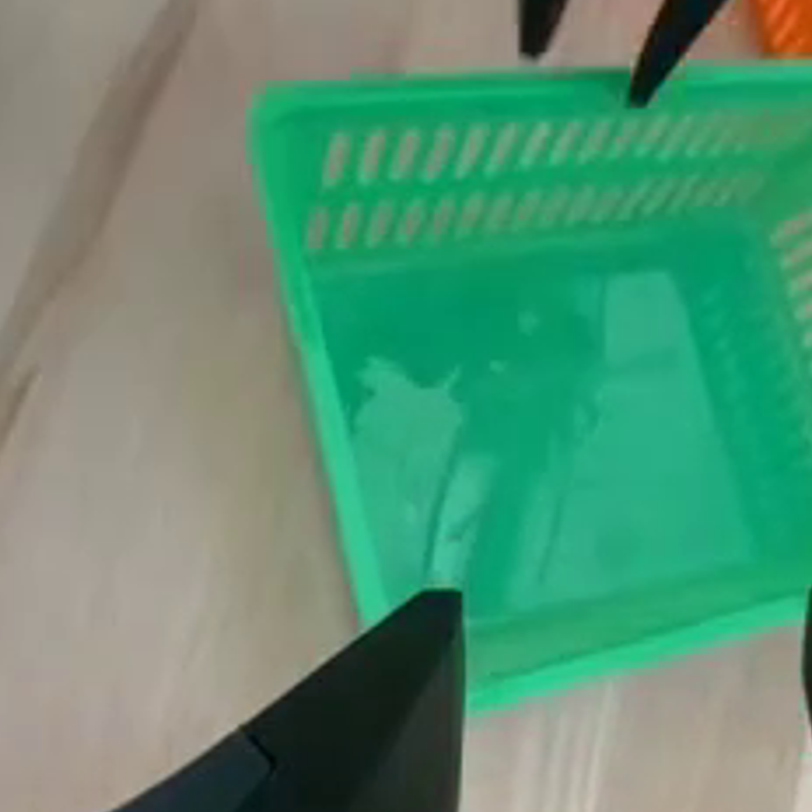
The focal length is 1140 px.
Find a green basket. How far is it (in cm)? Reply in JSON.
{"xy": [642, 379], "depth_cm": 27.2}
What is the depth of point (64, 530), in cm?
21.9
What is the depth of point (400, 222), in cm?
24.2
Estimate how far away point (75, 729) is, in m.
0.210
